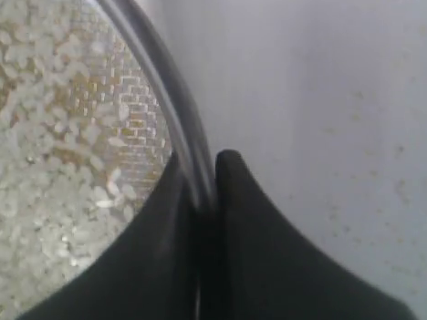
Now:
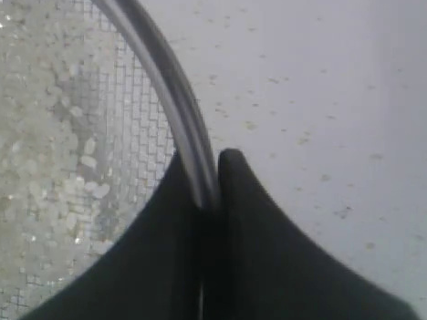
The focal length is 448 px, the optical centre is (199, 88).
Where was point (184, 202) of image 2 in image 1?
on the gripper
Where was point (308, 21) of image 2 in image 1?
out of view
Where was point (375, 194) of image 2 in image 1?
out of view
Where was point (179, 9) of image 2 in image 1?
[387, 46]
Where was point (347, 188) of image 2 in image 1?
out of view
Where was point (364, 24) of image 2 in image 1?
out of view
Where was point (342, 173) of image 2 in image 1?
out of view
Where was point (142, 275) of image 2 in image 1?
on the gripper
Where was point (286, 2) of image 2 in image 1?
out of view
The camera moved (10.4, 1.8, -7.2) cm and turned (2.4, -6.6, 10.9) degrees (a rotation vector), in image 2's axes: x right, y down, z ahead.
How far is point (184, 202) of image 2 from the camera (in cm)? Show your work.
Match in image 1: it moves with the camera, so can't triangulate
Depth by eye ≈ 9.6 cm
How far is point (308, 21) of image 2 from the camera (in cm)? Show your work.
Match in image 1: out of view, so can't triangulate
Depth by eye ≈ 23.5 cm
